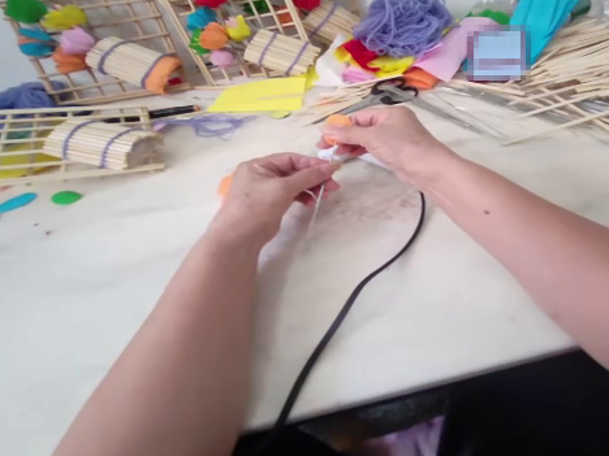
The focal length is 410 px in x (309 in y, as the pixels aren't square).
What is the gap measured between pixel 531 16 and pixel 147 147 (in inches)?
24.36

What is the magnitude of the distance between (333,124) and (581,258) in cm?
21.9

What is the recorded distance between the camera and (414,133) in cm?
28.8

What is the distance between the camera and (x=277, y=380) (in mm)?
306

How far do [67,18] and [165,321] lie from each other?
590mm

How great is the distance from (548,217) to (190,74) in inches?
24.85

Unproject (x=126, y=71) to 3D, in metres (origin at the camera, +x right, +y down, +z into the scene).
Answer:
(-0.271, -0.315, 0.607)

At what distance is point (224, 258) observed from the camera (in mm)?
309

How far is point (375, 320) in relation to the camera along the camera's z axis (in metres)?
0.316

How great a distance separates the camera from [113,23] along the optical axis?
602 mm

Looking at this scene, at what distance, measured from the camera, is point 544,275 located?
0.819 feet

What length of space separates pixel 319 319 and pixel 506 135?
0.313 meters

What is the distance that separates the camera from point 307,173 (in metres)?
0.332

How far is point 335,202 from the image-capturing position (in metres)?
0.406

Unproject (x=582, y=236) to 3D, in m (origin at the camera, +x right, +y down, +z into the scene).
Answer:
(0.167, 0.008, 0.234)

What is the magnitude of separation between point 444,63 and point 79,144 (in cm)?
48.0

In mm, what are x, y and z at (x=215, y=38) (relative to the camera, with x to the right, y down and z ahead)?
(-129, -350, 527)

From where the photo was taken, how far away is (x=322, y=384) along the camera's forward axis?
11.74 inches
